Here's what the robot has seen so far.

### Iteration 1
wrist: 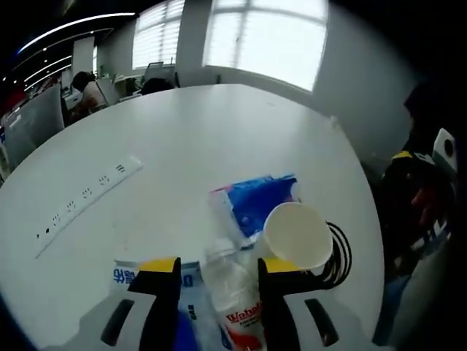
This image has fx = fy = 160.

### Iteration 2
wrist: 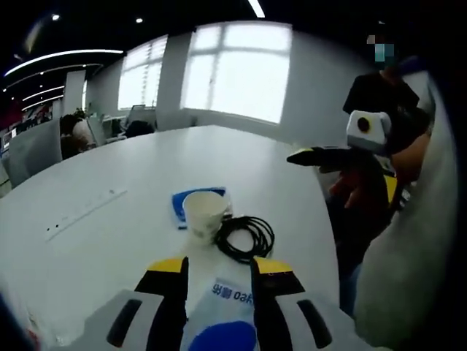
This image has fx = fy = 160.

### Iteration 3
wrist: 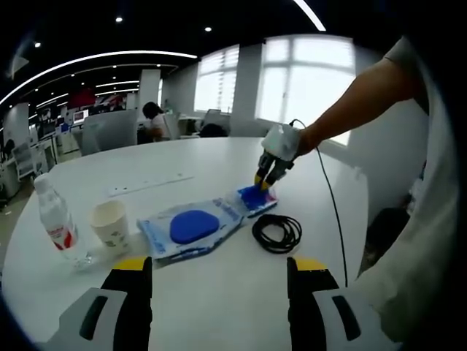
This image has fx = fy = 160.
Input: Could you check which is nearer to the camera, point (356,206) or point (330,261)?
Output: point (330,261)
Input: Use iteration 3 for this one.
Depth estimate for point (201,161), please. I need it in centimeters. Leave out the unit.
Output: 67.3
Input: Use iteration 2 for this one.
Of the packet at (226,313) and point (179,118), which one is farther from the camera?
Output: point (179,118)
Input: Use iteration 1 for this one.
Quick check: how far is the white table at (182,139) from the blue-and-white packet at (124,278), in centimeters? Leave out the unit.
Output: 30.8
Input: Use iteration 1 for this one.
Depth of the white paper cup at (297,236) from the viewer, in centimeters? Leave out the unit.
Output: 13.0
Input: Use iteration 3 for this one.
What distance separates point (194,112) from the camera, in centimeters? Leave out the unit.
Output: 425.3
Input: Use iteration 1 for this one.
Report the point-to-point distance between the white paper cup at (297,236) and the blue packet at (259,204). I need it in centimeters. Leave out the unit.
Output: 7.8
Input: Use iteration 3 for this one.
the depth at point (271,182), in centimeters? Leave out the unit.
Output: 40.8
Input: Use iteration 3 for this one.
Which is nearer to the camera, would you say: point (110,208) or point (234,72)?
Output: point (110,208)
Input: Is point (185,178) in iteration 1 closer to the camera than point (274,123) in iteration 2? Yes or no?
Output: yes
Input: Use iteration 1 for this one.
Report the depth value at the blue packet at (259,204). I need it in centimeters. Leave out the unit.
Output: 20.1
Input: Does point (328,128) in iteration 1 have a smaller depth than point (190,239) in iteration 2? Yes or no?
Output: no
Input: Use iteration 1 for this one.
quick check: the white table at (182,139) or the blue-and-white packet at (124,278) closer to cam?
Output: blue-and-white packet
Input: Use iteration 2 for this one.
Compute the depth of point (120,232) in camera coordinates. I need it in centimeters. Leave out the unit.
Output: 24.8
